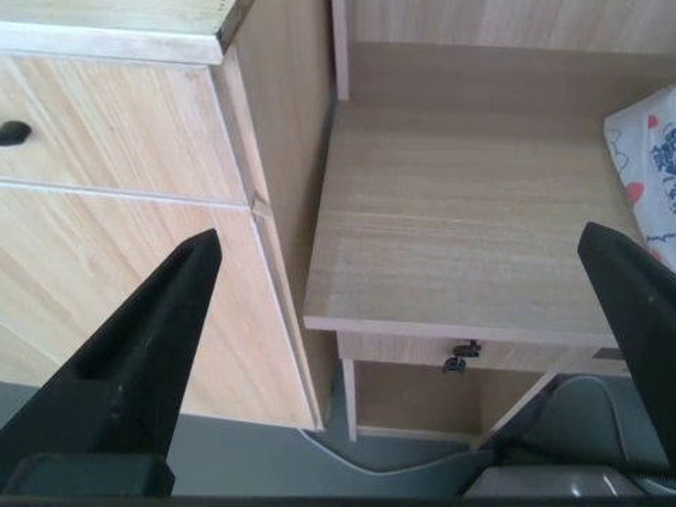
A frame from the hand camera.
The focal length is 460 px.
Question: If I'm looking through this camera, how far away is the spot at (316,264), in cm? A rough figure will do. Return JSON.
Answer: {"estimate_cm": 49}

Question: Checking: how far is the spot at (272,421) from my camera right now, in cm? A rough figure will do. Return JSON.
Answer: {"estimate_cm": 100}

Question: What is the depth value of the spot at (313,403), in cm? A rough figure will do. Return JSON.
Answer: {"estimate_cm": 87}

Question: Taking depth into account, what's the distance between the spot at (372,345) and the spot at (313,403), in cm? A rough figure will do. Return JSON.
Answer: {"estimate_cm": 39}

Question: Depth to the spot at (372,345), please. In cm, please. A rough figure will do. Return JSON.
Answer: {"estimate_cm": 54}

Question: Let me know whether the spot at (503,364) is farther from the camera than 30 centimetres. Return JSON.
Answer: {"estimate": true}

